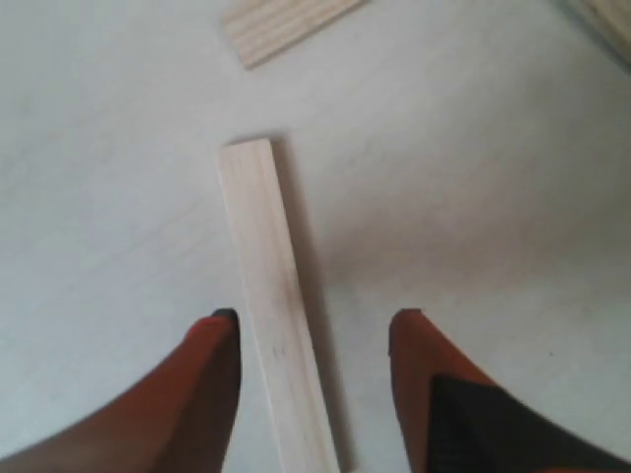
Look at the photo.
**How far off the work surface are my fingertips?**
3 cm

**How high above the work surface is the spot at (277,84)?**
0 cm

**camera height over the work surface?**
15 cm

